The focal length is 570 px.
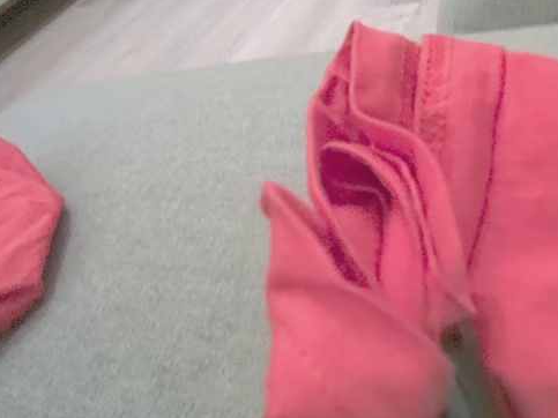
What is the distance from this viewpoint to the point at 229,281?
0.24 m

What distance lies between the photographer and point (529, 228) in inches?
5.13

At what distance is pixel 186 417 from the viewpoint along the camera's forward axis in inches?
8.10

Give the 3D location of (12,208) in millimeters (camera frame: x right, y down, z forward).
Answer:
(-136, 0, 324)

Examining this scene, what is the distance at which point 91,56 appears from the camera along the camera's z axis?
1.78 m

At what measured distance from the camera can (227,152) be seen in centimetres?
32.3

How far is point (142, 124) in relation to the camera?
40.2 cm

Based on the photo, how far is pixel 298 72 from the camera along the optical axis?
1.237 ft

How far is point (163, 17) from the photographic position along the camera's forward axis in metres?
1.77

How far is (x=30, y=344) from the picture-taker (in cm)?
27.5

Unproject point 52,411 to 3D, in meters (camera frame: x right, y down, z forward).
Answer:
(-0.086, 0.078, 0.238)

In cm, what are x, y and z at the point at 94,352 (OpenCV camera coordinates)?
(-7.4, 5.9, 25.1)
